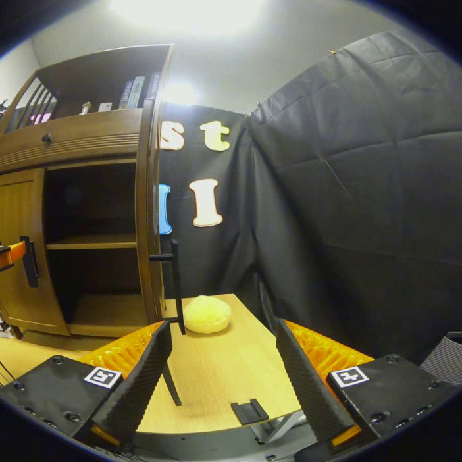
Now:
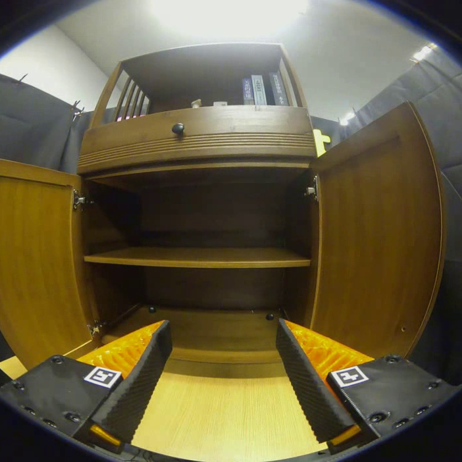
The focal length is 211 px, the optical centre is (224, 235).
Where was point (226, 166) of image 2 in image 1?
[74, 167]
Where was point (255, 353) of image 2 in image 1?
[119, 326]
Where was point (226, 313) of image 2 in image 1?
[109, 295]
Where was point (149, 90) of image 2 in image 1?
[57, 92]
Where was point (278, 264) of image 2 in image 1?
[110, 245]
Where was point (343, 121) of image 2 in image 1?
[247, 113]
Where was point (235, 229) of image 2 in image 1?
[107, 217]
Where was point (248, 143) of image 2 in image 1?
[91, 146]
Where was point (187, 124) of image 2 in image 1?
[55, 132]
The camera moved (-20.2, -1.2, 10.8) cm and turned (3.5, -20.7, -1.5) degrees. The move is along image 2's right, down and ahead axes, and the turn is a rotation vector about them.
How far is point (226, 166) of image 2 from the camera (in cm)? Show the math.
Match in image 1: (74, 167)
Lens distortion: too large to triangulate
Estimated depth ≈ 40.5 cm
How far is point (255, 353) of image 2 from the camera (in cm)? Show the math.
Match in image 1: (119, 326)
Lens distortion: too large to triangulate
Estimated depth ≈ 47.2 cm
